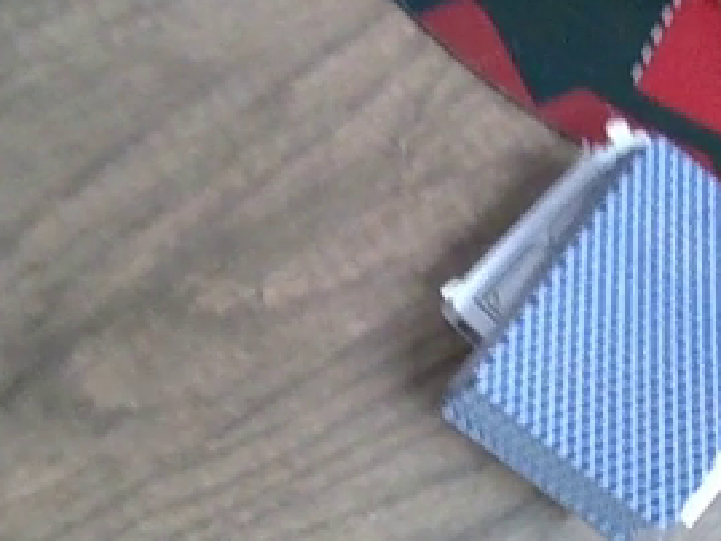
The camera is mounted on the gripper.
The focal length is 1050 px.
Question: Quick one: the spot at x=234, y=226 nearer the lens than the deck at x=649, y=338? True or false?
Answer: False

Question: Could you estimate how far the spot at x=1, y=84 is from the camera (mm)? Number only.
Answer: 313

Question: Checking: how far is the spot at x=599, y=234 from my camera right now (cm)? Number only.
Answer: 26.8

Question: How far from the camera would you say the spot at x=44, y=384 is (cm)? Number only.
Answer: 29.5

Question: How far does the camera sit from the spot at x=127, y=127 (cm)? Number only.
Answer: 31.2

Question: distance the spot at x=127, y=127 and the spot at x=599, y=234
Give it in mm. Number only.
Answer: 140

